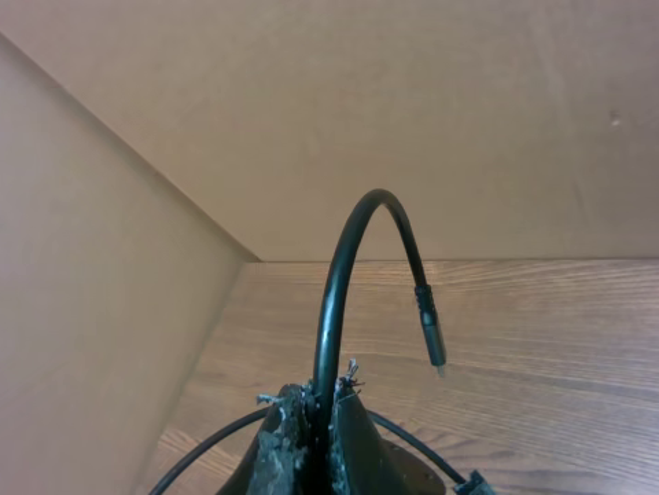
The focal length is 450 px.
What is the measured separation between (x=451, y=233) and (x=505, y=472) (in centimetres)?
30.8

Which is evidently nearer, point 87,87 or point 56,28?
point 56,28

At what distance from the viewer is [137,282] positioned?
0.855m

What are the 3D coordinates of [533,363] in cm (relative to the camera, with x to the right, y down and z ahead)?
(25.0, 14.2, 54.3)

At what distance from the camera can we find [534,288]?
0.595m

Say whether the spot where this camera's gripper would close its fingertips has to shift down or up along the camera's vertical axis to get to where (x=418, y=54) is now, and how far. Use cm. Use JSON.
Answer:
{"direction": "up", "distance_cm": 21.2}

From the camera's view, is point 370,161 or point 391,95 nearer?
point 391,95

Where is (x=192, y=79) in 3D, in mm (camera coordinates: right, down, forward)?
(-171, -211, 555)

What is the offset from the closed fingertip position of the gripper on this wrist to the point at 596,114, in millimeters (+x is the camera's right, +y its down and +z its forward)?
(239, -153, 299)

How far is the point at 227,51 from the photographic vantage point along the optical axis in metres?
0.491

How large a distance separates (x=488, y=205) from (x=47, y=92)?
717 millimetres

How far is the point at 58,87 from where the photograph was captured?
2.426 feet

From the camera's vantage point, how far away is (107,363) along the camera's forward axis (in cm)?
81.3

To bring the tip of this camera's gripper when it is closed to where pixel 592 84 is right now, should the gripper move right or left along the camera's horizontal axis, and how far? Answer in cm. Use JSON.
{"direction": "right", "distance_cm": 22.2}

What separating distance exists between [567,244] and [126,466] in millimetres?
851

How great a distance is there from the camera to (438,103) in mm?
448

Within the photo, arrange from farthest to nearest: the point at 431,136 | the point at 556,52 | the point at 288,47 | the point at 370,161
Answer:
the point at 370,161
the point at 431,136
the point at 288,47
the point at 556,52

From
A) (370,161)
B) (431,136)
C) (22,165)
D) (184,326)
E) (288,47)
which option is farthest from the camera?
(184,326)

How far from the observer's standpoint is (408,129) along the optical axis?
0.493m

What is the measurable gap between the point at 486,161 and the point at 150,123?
0.495 m

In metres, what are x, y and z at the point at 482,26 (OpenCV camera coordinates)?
(0.126, -0.182, 0.364)

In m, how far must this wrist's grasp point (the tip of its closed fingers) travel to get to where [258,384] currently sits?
0.747

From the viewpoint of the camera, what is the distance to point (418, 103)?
1.500 ft

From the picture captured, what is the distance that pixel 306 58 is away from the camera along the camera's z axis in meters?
0.459

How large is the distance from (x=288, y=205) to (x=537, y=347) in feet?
1.392

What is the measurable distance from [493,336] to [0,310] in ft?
2.422

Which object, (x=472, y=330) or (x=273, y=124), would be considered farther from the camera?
(x=472, y=330)
